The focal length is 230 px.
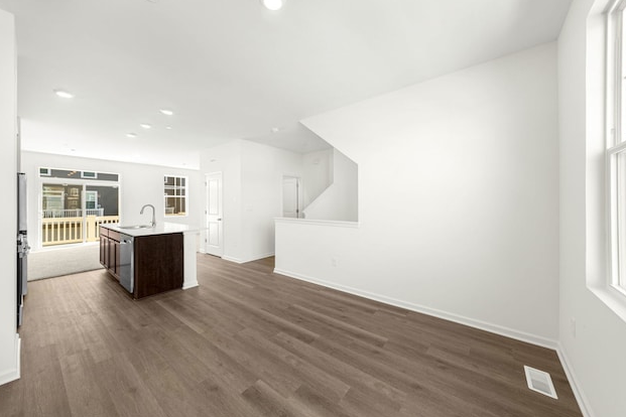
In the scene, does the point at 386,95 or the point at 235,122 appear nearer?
the point at 386,95

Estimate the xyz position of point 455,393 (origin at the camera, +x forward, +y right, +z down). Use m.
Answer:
(1.63, 0.99, 1.29)

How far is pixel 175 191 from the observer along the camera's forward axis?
9010mm

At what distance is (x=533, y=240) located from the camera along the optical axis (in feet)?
7.21

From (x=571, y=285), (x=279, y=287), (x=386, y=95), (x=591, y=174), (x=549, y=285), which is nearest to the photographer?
(x=591, y=174)

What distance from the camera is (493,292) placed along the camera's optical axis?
94.0 inches

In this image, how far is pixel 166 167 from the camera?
8596 mm

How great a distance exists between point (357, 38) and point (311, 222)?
2.56 metres

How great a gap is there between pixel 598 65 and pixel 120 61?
3.84 metres

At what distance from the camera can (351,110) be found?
3413 millimetres

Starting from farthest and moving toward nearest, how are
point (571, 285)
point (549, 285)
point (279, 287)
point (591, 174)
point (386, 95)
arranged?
1. point (279, 287)
2. point (386, 95)
3. point (549, 285)
4. point (571, 285)
5. point (591, 174)

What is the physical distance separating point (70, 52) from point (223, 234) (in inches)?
159

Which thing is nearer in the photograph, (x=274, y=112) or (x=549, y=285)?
(x=549, y=285)

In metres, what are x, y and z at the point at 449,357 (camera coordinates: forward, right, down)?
(2.01, 1.17, 1.28)

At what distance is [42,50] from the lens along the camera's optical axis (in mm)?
2121

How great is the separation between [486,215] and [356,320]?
1773 mm

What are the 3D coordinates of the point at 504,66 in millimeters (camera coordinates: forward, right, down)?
(2323, 1887, -1397)

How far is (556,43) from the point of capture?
210 cm

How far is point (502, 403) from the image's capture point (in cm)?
154

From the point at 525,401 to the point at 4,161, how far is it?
4.01m

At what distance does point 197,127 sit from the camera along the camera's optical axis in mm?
4270

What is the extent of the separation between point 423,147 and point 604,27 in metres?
1.45

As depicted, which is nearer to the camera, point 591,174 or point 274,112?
point 591,174
